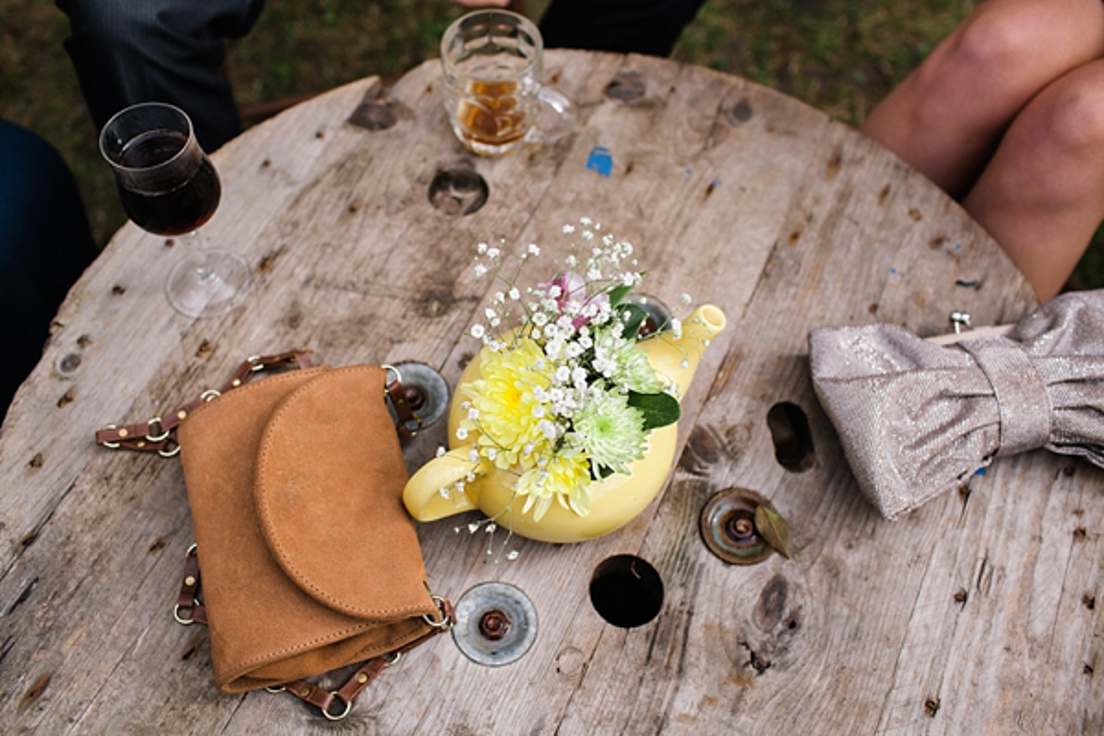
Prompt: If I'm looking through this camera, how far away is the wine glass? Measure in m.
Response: 0.815 m.

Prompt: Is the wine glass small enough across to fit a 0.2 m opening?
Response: Yes.

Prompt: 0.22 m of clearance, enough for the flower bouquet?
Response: Yes.

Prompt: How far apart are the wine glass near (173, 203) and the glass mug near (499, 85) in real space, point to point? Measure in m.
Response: 0.285 m.

